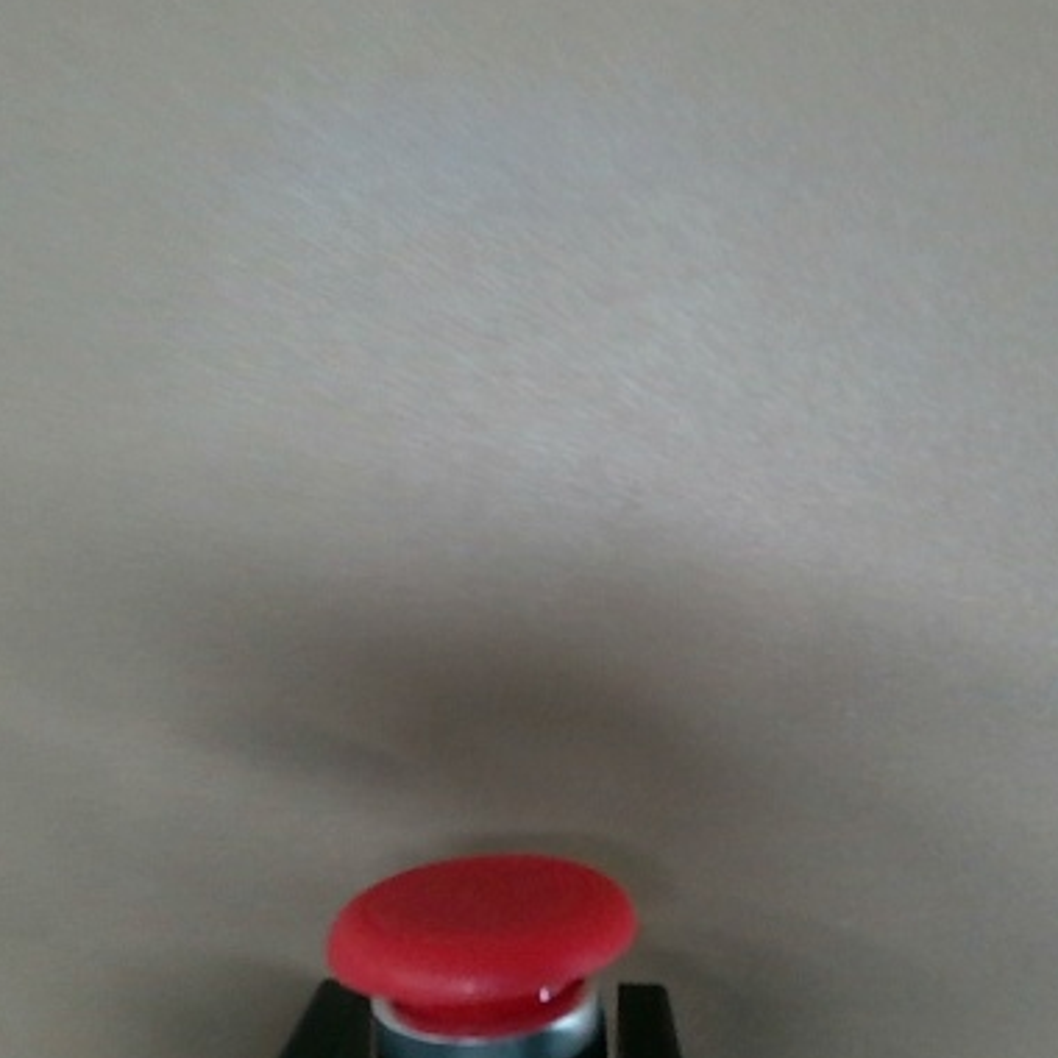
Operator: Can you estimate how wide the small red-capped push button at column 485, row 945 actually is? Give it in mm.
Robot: My estimate is 37 mm.
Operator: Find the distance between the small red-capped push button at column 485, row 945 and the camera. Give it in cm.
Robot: Close to 13.2 cm.
